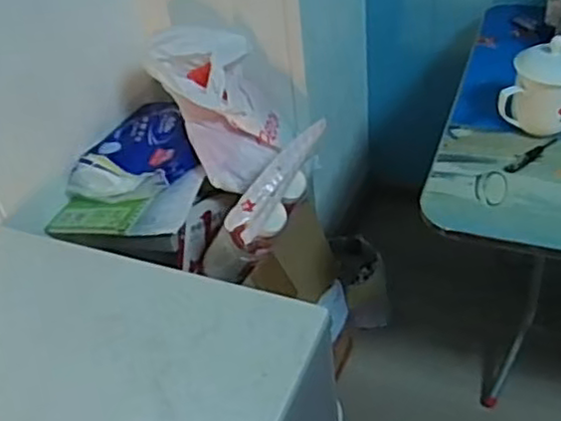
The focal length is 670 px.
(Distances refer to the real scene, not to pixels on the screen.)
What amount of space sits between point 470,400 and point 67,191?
0.817m

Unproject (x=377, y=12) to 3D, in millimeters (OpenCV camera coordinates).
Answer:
(202, -411, 1382)

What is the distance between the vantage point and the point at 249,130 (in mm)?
1084

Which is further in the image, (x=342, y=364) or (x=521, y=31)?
(x=342, y=364)

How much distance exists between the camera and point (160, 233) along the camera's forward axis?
3.385ft

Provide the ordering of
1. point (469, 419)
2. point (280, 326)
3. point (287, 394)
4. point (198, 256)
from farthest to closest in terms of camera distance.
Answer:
point (469, 419), point (198, 256), point (280, 326), point (287, 394)

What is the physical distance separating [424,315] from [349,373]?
0.192m

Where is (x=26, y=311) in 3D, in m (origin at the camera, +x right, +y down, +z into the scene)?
(-0.322, 0.127, 0.874)

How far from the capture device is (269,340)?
0.796 meters

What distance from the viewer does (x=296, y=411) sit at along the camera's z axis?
0.760m

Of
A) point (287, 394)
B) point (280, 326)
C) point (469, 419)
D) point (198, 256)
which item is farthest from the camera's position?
point (469, 419)

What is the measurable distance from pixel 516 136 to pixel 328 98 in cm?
51.2

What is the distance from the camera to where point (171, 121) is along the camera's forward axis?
3.766 feet

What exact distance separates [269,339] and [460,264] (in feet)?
2.133

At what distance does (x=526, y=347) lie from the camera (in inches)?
49.61

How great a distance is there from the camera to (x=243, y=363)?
77.3 cm

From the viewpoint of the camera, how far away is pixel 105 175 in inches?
43.53

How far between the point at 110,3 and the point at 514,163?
2.271ft

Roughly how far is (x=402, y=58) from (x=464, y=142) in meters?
0.558

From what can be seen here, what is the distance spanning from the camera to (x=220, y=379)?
0.759 m

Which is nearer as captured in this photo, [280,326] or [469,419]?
[280,326]

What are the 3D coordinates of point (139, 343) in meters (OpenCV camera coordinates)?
(-0.166, 0.158, 0.810)

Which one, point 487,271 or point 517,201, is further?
point 487,271
